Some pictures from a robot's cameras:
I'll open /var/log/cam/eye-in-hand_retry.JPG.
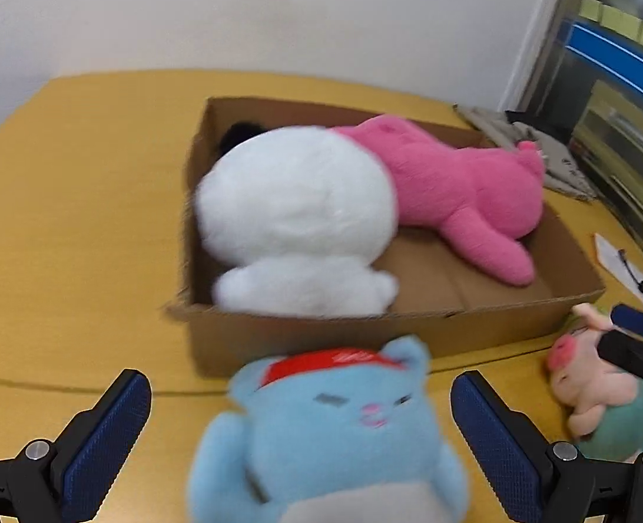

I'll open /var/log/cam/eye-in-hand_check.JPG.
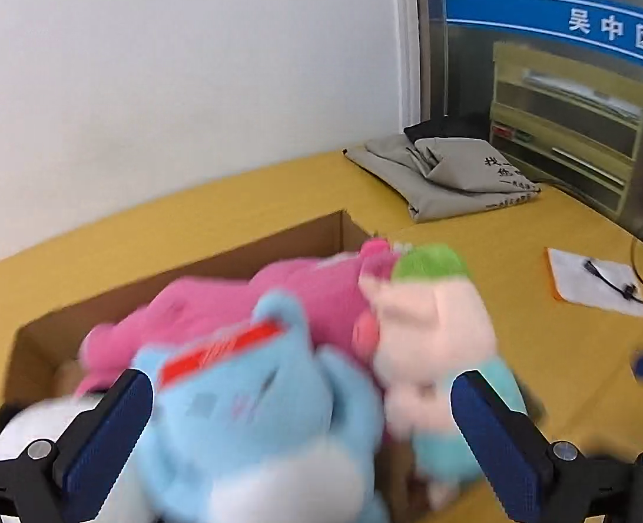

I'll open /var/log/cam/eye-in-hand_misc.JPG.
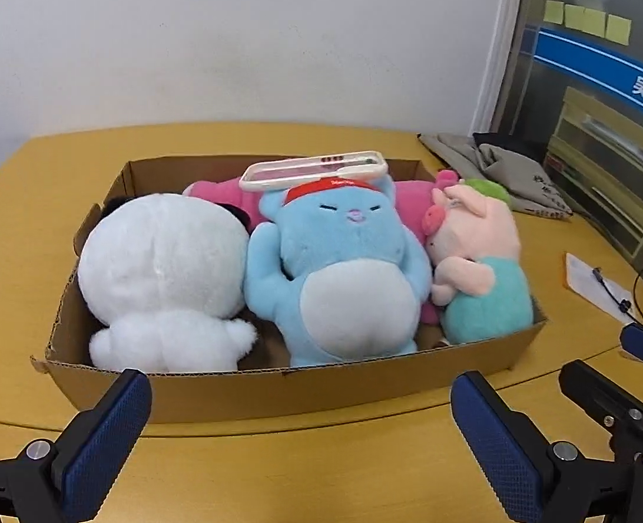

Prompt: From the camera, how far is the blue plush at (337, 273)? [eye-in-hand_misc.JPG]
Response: ~27.8 cm.

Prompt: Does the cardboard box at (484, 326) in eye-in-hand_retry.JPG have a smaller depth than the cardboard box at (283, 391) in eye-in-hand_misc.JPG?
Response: No.

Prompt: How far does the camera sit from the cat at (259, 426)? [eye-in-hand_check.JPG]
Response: ~18.5 cm.

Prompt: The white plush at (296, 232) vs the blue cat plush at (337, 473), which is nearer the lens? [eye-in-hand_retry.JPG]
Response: The blue cat plush.

